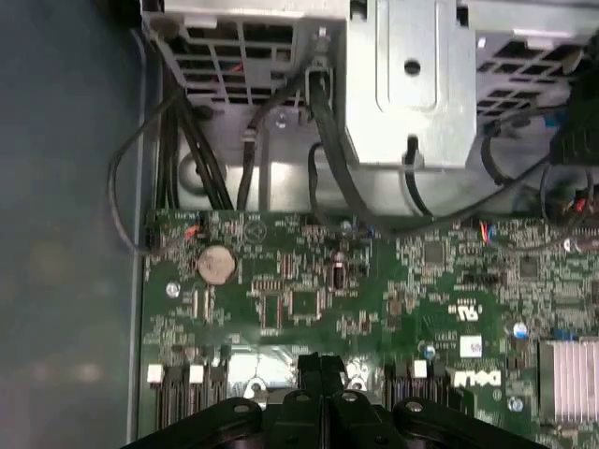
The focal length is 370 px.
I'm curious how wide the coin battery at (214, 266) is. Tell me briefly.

I'd estimate 0.9 inches.

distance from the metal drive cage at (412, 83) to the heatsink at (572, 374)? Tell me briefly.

Best guess: 7.6 inches.

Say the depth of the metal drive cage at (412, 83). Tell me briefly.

Roughly 5.2 inches from the viewpoint.

